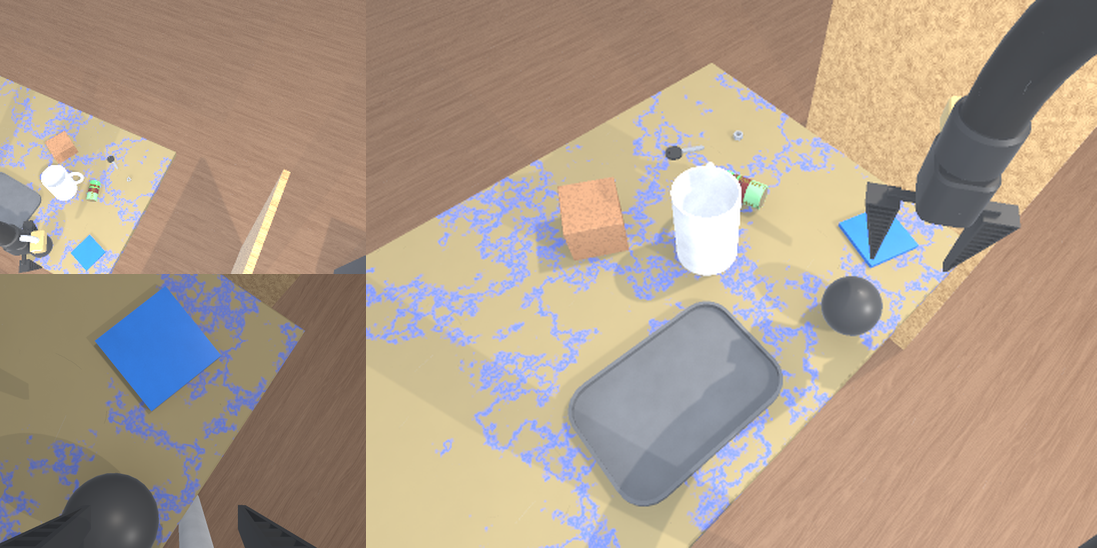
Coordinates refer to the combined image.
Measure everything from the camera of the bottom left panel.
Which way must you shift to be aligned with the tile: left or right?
Left.
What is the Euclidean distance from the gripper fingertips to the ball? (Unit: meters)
~0.05m.
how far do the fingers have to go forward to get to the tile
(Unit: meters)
~0.10m.
